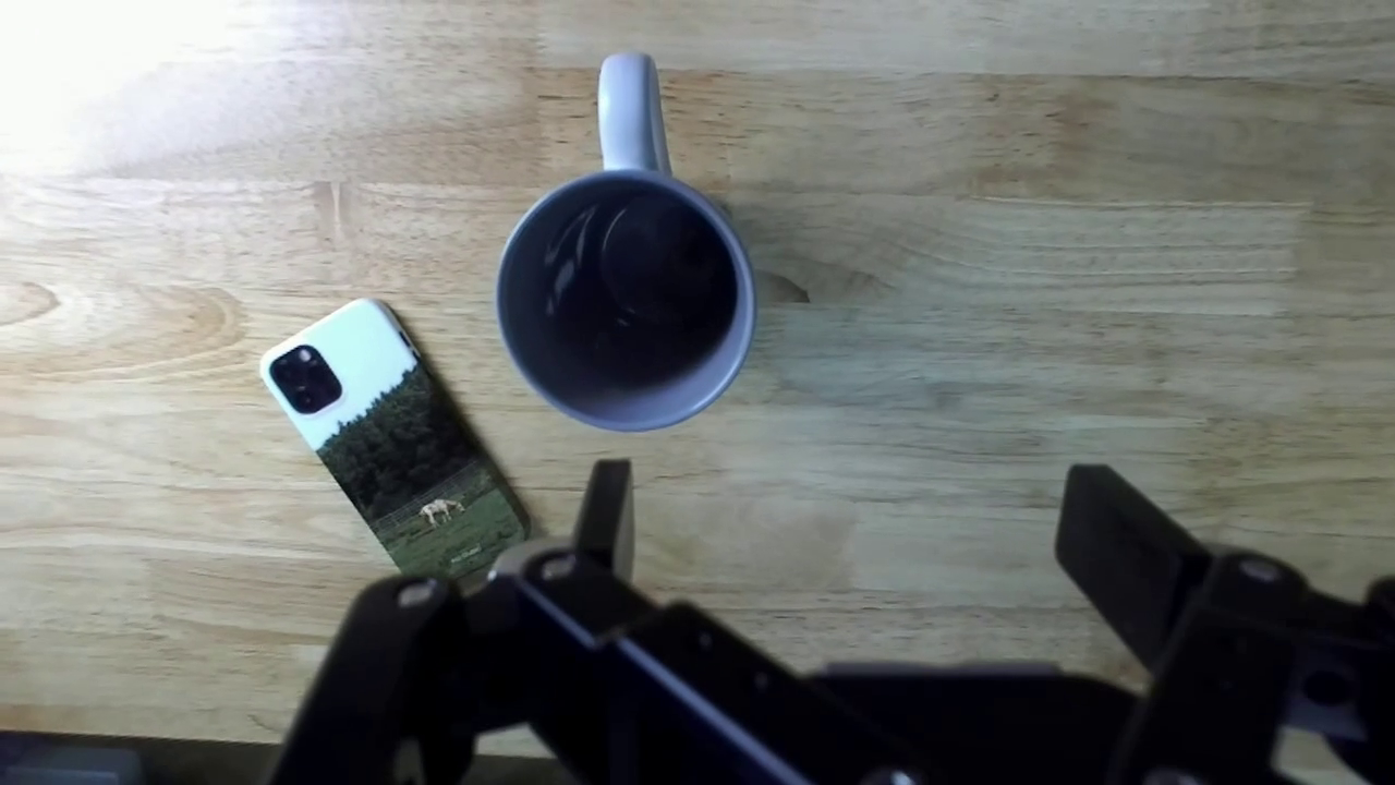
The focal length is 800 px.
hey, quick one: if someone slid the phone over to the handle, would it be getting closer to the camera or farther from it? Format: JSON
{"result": "closer"}

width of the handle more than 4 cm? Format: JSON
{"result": false}

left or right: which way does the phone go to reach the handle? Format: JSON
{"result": "right"}

